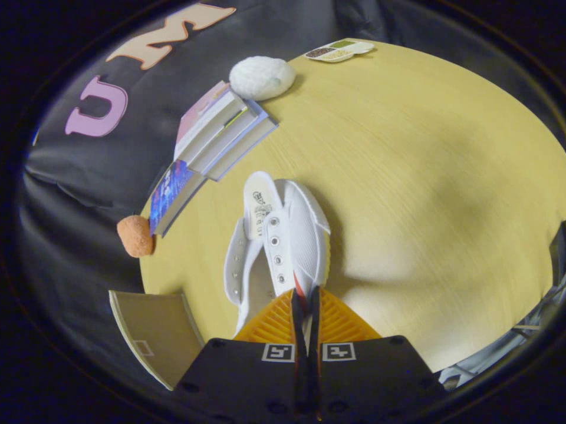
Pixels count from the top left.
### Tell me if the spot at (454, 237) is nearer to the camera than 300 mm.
yes

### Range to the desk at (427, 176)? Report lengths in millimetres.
165

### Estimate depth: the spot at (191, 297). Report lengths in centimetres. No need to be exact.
35

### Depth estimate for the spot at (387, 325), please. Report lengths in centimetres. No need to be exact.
15

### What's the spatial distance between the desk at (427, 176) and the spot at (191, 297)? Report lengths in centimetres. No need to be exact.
48

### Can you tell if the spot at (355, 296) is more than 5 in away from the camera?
yes

